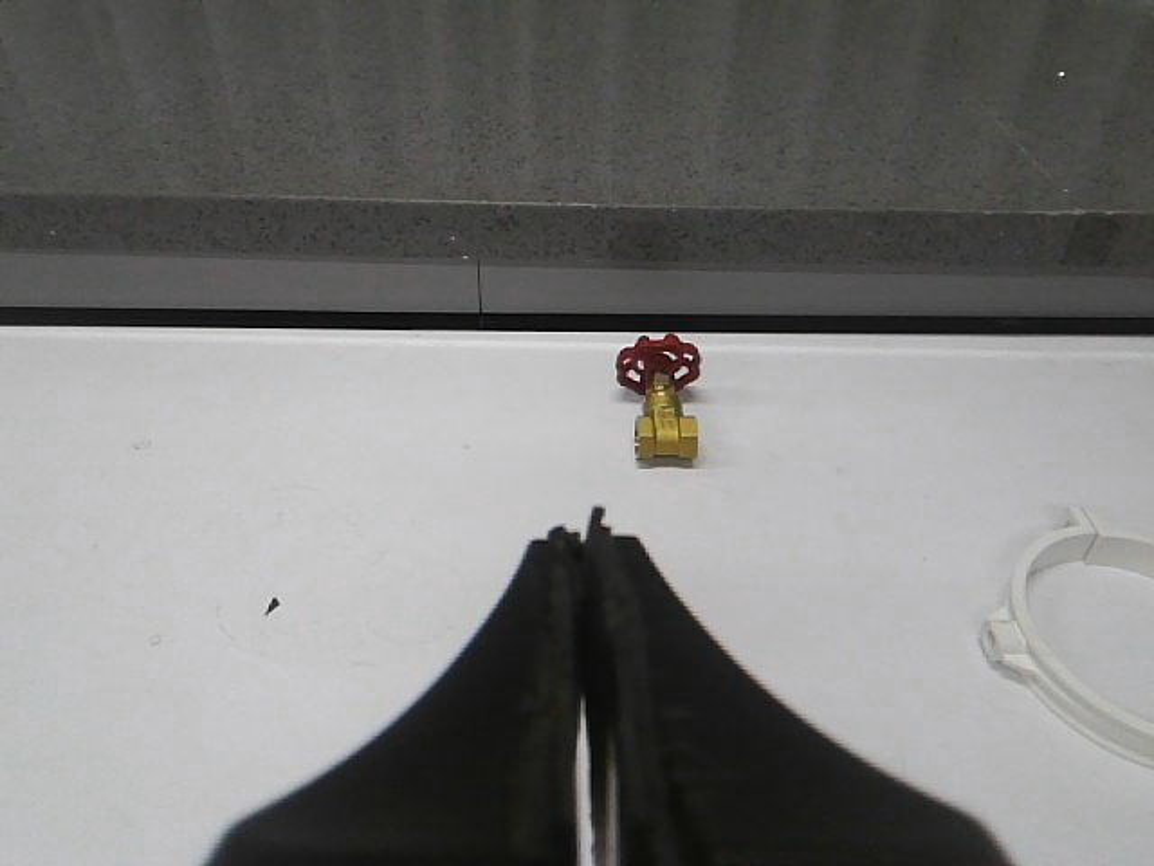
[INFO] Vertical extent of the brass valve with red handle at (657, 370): 3.9 centimetres.
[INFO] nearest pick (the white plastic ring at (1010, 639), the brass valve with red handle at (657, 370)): The white plastic ring.
